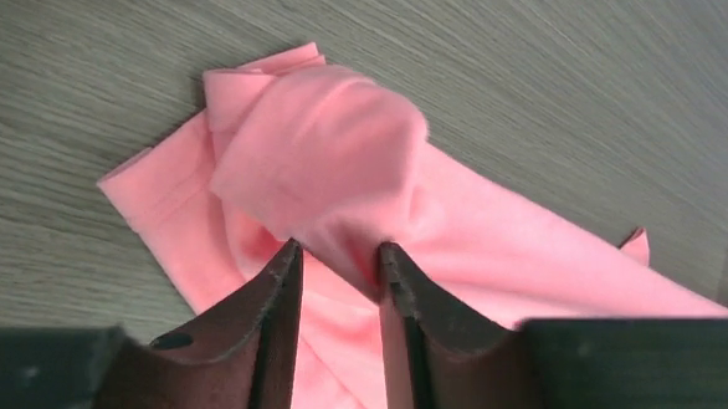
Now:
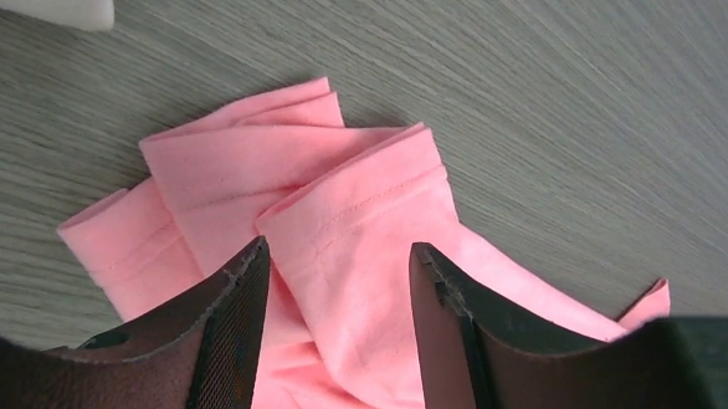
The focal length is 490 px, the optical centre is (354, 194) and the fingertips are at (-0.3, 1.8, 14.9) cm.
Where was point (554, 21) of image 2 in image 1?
out of view
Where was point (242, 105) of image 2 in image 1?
[267, 65]
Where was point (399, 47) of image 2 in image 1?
[394, 18]
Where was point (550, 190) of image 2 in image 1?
[533, 146]
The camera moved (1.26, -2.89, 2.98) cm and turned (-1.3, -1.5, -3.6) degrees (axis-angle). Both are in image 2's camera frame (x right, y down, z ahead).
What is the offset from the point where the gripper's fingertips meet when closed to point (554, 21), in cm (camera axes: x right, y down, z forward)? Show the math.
Match in image 1: out of view, so can't triangulate
Depth by eye ≈ 26.6 cm
Right of the camera ≈ 11.0 cm
Down from the camera ≈ -9.5 cm
From the fingertips = (right, down, depth) − fingertips = (11.0, -9.5, 26.6) − (-0.3, 1.8, 14.9) = (11.3, -11.3, 11.7) cm
Between the fingers? no
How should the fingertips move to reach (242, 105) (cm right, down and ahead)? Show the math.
Match in image 1: (267, 65)
Lens distortion: small
With the camera's turn undone = (267, 65) rotated by (1.3, 1.5, 3.6) degrees = (288, 49)
Shift in y = 49 − 105 = -56 px
Pixels from centre = 49 − 194 = -145 px
Depth = (focal length × move down − pixels from centre × move ahead) ÷ shift = (490 × (-2.89) − (-145) × 2.98) ÷ (-56) = (-1416.1 − (-432.1)) ÷ (-56) = -984 ÷ (-56) = 17.6 cm
Right of the camera = (x − centre x) × depth ÷ focal length = (242 − 354) × 17.6 ÷ 490 = -4.0 cm
Down from the camera = (y − centre y) × depth ÷ focal length = (105 − 194) × 17.6 ÷ 490 = -3.2 cm
From the fingertips = (right, down, depth) − fingertips = (-4.0, -3.2, 17.6) − (-0.3, 1.8, 14.9) = (-3.7, -5.0, 2.7) cm
Between the fingers? no
